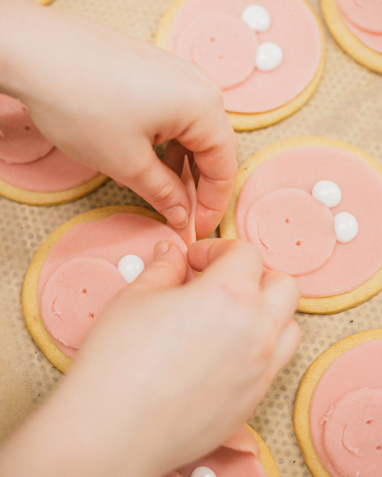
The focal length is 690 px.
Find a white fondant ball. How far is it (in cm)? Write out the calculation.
Location: (345, 226)
Edges: (344, 212), (346, 242)
Apparent size = sqrt((346 - 344)^2 + (242 - 212)^2) = 30 px
Actual size ≈ 1.3 cm
Depth = focal length * actual size / apparent size = 690 * 1.3 / 30 = 29.9 cm
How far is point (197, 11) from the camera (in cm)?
32.0
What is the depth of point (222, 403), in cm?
21.7
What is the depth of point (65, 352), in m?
0.281
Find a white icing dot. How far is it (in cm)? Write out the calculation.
Location: (327, 193)
Edges: (314, 185), (340, 201)
Apparent size = sqrt((340 - 314)^2 + (201 - 185)^2) = 31 px
Actual size ≈ 1.3 cm
Depth = focal length * actual size / apparent size = 690 * 1.3 / 31 = 28.9 cm
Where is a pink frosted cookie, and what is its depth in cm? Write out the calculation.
Location: (86, 273)
Edges: (32, 336), (144, 210)
Apparent size = sqrt((144 - 32)^2 + (336 - 210)^2) = 169 px
Actual size ≈ 7.1 cm
Depth = focal length * actual size / apparent size = 690 * 7.1 / 169 = 29.0 cm
